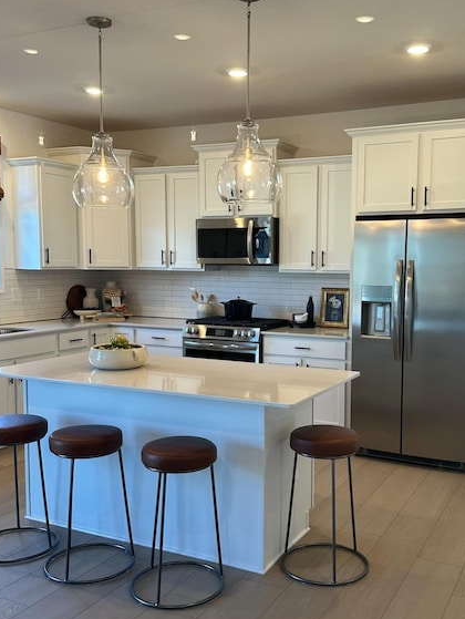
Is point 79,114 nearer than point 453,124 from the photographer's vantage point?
No

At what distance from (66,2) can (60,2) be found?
3 centimetres

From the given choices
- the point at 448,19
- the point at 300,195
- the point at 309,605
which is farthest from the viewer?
the point at 300,195

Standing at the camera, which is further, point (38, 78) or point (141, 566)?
point (38, 78)

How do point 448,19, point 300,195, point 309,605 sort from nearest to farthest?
point 309,605 → point 448,19 → point 300,195

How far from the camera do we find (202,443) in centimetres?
295

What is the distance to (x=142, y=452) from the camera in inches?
115

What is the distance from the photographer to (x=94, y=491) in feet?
11.7

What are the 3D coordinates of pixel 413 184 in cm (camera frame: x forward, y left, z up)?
(459, -133, 92)

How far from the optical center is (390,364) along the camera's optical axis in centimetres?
464

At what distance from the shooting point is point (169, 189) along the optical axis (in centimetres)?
607

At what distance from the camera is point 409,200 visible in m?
4.61

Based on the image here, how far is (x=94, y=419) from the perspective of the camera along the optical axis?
3.53 m

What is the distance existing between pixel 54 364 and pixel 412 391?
251cm

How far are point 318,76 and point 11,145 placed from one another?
2.92 metres

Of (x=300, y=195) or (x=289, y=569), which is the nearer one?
(x=289, y=569)

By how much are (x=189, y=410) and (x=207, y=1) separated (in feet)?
6.71

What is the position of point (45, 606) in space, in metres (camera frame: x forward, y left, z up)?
(2.82, 0.81, -1.30)

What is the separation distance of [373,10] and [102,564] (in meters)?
3.14

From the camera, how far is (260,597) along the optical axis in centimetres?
283

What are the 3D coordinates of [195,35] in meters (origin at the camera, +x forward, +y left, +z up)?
(3.70, 0.21, 1.57)

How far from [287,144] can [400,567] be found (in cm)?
371

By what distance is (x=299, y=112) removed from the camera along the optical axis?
221 inches
